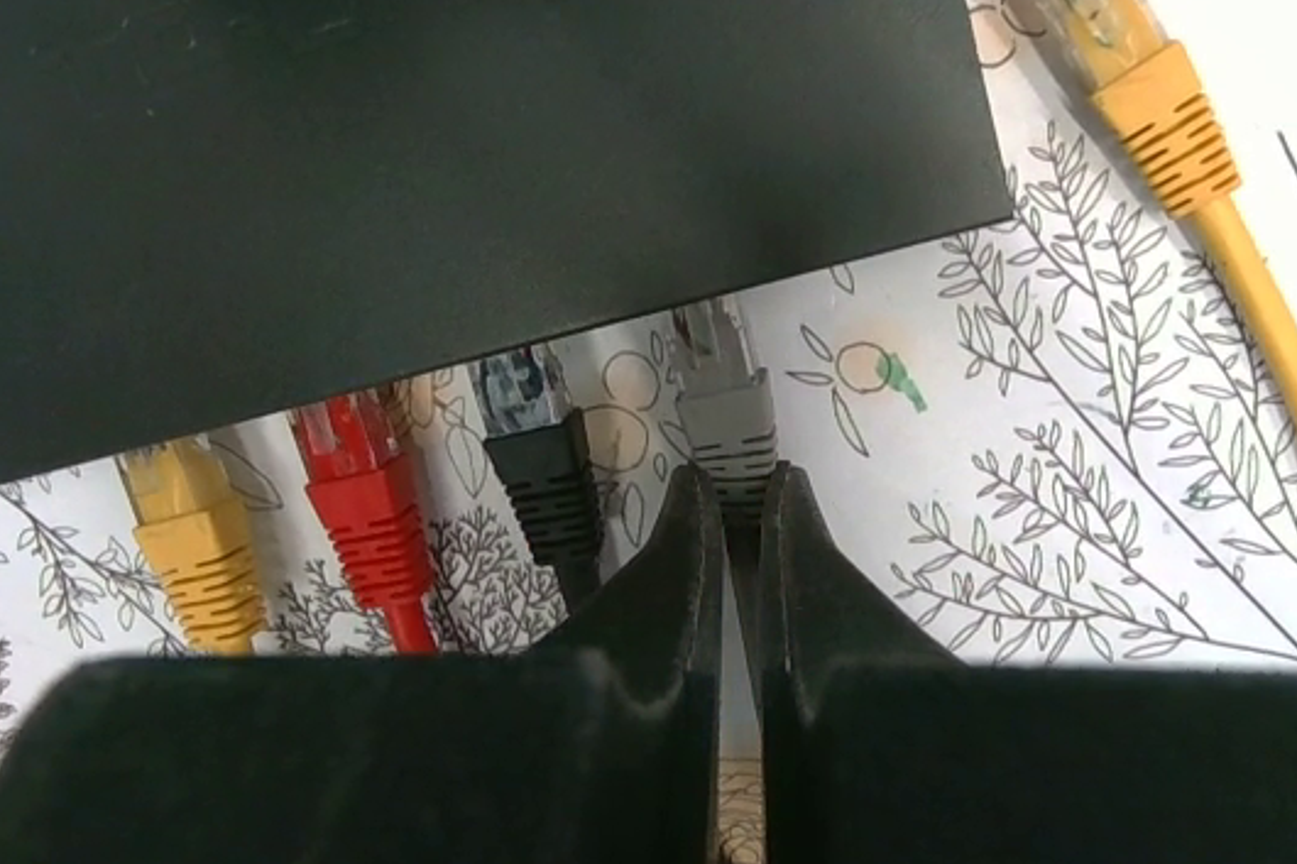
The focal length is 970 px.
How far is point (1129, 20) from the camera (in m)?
0.127
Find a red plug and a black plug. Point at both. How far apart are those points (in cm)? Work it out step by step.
Red plug: at (368, 480), depth ≈ 14.2 cm
Black plug: at (534, 424), depth ≈ 14.1 cm
Difference in the image plane ≈ 2.7 cm
Depth difference = 14.2 - 14.1 = 0.1 cm
Straight-line distance = sqrt(difference in the image plane^2 + depth difference^2) = sqrt(2.7^2 + 0.1^2) = 2.7 cm
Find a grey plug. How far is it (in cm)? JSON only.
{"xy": [723, 395], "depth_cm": 13.5}
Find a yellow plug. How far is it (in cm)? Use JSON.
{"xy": [189, 520], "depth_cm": 14.3}
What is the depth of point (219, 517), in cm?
14.6
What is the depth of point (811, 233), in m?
0.124
